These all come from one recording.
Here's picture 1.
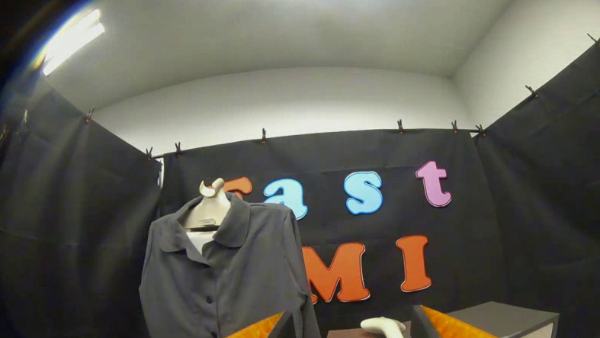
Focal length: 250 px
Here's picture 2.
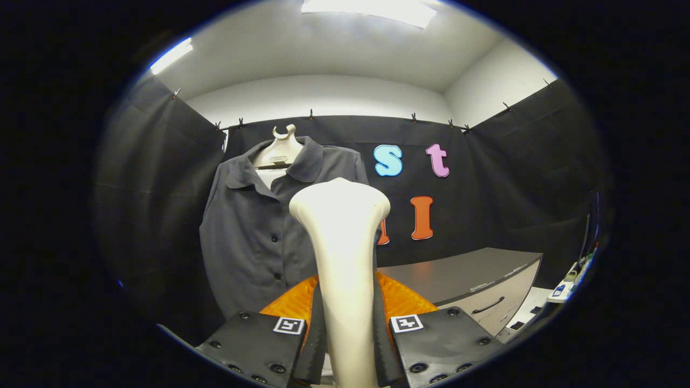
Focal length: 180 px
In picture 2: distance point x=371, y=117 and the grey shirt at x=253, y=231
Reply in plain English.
The real-world distance between point x=371, y=117 and the grey shirt at x=253, y=231 is approximately 4.2 ft.
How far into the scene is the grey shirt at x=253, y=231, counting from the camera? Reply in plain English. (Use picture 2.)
As far as I can tell, the grey shirt at x=253, y=231 is 1.1 ft from the camera.
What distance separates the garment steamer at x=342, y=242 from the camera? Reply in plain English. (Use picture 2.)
The distance between the camera and the garment steamer at x=342, y=242 comes out to 0.4 ft.
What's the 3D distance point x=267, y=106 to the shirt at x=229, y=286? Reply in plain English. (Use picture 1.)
As the crow flies, point x=267, y=106 to the shirt at x=229, y=286 is 7.4 ft.
